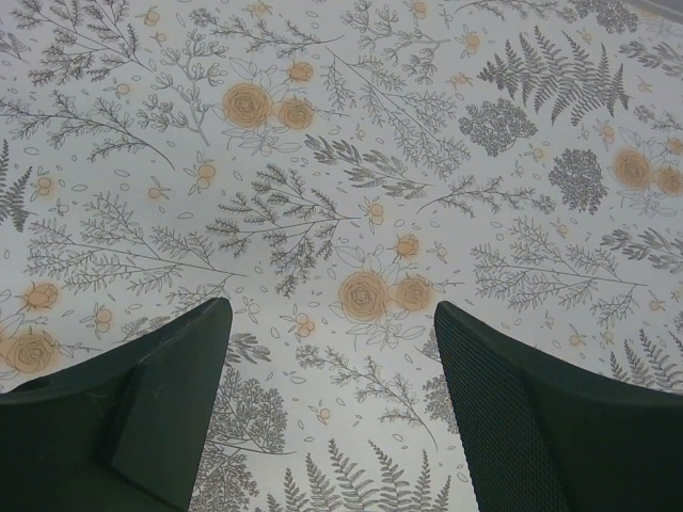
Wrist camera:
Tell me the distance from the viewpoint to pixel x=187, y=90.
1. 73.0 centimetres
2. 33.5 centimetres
2
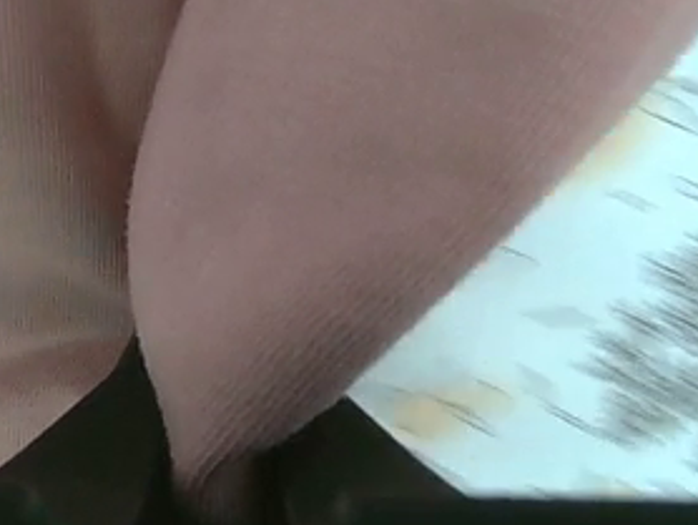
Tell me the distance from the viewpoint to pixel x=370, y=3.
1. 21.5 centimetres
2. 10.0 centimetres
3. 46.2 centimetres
2
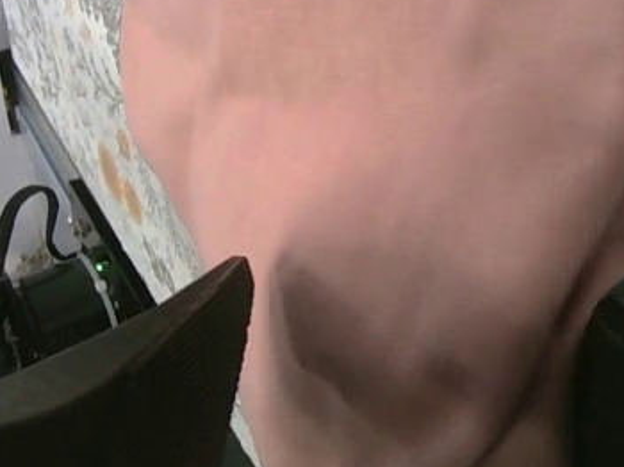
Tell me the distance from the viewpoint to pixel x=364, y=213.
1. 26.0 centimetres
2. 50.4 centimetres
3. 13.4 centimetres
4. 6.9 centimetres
3
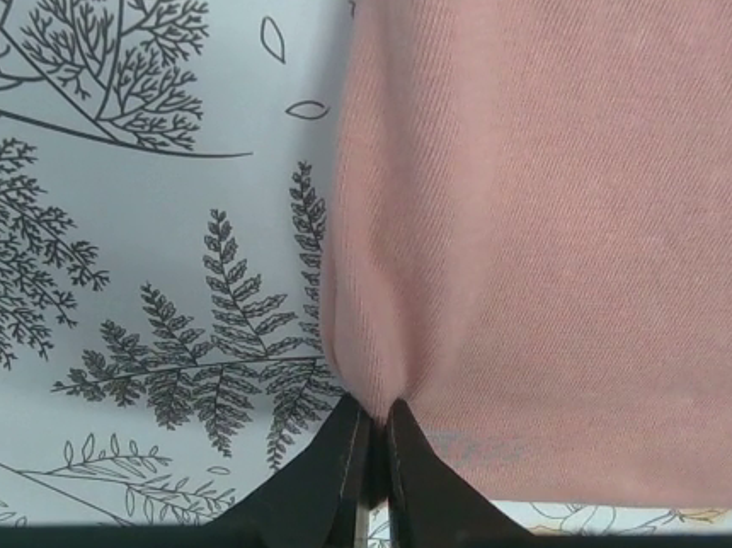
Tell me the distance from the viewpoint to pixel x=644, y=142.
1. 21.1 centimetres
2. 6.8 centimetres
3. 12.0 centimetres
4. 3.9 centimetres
3
